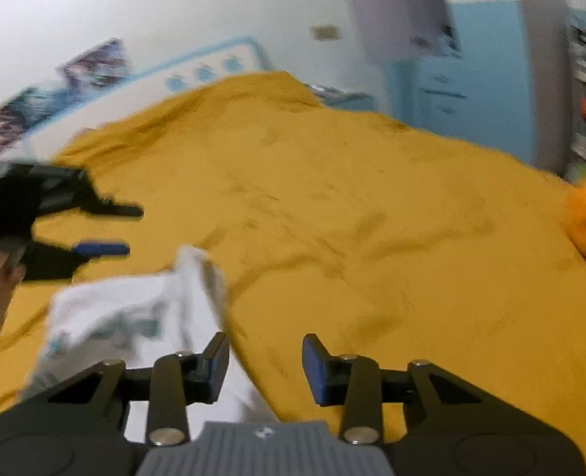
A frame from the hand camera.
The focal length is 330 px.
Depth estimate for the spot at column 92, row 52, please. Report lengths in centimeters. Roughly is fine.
162 cm

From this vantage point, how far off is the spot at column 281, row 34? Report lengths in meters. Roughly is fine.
1.77 m

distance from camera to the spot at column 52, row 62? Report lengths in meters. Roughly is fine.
1.55 m

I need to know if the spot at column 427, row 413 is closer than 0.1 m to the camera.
yep

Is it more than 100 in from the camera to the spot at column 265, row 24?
nope

